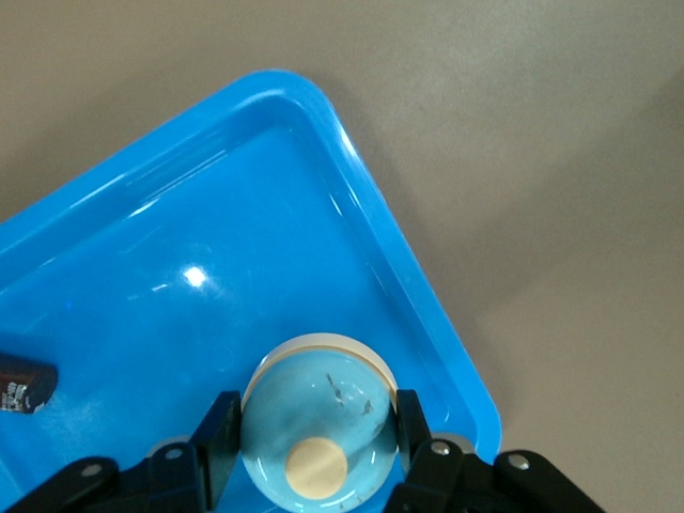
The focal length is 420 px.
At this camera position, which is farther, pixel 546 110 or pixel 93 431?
pixel 93 431

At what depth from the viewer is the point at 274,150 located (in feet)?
0.813

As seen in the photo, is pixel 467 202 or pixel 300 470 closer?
pixel 300 470

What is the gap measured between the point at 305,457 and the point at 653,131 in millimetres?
264

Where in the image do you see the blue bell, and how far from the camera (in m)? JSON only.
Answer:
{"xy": [317, 429], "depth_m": 0.126}

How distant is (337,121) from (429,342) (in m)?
0.129

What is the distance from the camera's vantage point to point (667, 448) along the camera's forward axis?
26.4cm

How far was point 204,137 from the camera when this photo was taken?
0.736 feet

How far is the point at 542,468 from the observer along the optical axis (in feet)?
0.332

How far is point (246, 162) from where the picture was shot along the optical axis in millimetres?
249

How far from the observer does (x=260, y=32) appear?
241mm

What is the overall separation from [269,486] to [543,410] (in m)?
0.202

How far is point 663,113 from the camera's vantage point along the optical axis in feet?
0.787

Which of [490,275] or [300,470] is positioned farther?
[490,275]

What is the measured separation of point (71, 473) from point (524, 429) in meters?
0.252

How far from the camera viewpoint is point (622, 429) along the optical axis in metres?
0.263

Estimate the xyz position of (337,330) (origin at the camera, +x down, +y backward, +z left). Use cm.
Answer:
(4.5, -25.9, 0.5)

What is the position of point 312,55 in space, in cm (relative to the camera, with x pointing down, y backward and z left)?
(-11.9, -24.2, 1.9)
